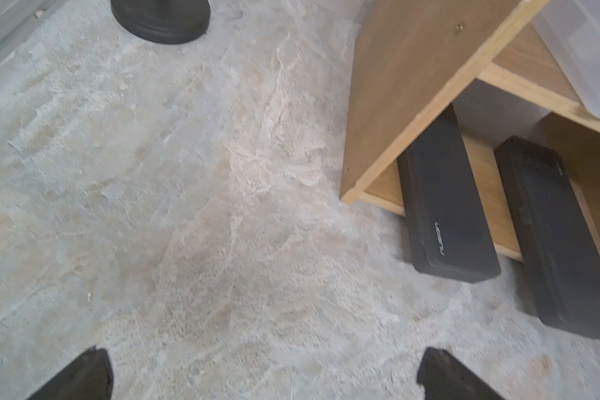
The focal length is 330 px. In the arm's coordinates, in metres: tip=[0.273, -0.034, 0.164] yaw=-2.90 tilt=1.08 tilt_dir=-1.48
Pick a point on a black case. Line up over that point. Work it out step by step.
Black case: pixel (575, 298)
Where the gripper would land: (201, 386)
Error right in the picture ≈ 0.313 m
Error up in the picture ≈ 0.063 m
Picture right, in the arm's axes = (cos(yaw), sin(yaw)) = (cos(-2.90), sin(-2.90)) = (-0.971, -0.239)
Picture up, in the arm's axes = (-sin(yaw), cos(yaw)) = (0.239, -0.971)
Move = error right * picture right + error up * picture up = 0.313 * (-0.971, -0.239) + 0.063 * (0.239, -0.971) = (-0.289, -0.136) m
New position = tip + move = (0.273, -0.034) + (-0.289, -0.136) = (-0.016, -0.170) m
Length of the move = sqrt((-0.289)^2 + (-0.136)^2) = 0.319 m
Lined up already (within 0.02 m)? 0.319 >= 0.02, so no
